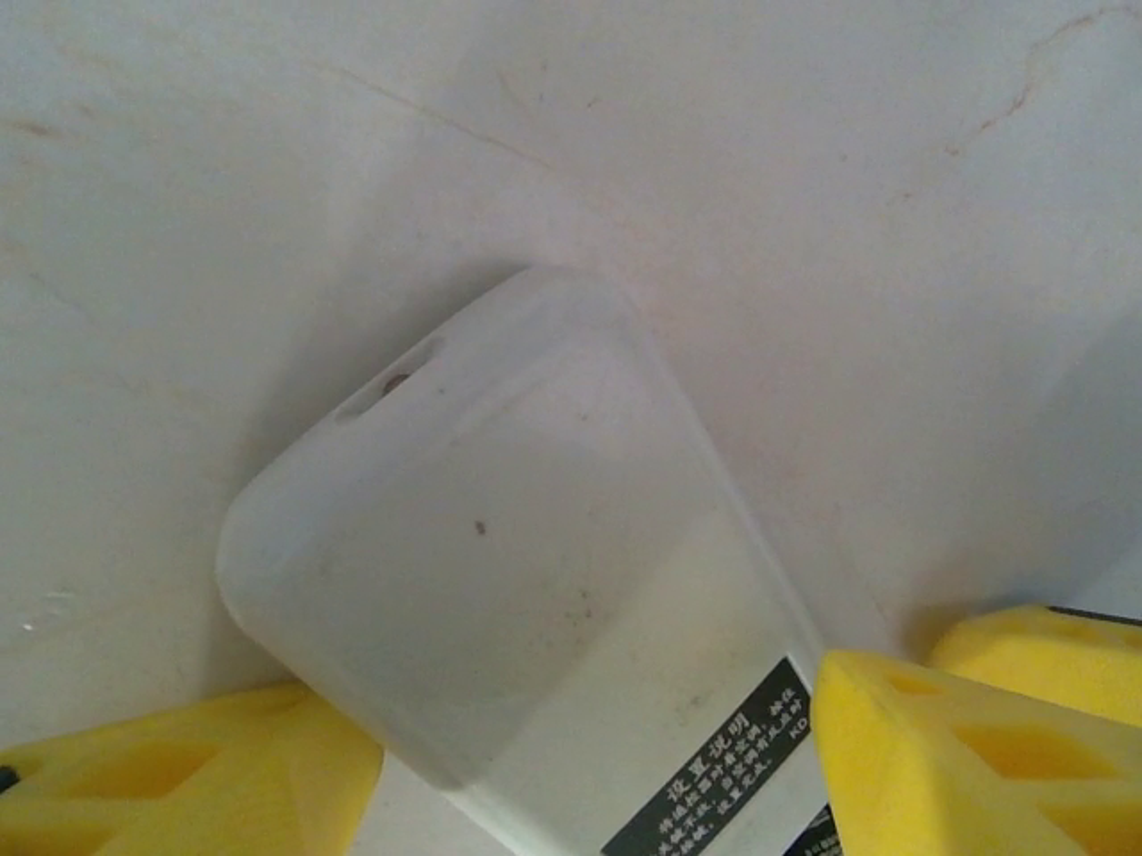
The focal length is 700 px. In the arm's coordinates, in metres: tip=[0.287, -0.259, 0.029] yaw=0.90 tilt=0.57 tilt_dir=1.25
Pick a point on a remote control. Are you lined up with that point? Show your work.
Remote control: pixel (536, 609)
Going straight down, the gripper lands at: (583, 687)
Error right in the image ≈ -0.010 m
Error up in the image ≈ 0.018 m
Image right, in the arm's axes = (cos(yaw), sin(yaw)) = (cos(0.90), sin(0.90)) = (0.622, 0.783)
Image up, in the arm's axes = (-sin(yaw), cos(yaw)) = (-0.783, 0.622)
Move = error right × image right + error up × image up = -0.010 × (0.622, 0.783) + 0.018 × (-0.783, 0.622) = (-0.020, 0.003) m
Target = tip + move = (0.287, -0.259) + (-0.020, 0.003) = (0.267, -0.256) m
Distance to move = √((-0.020)² + 0.003²) = 0.02022 m
Lined up (within 0.02 m)? 0.02022 ≥ 0.02, so no
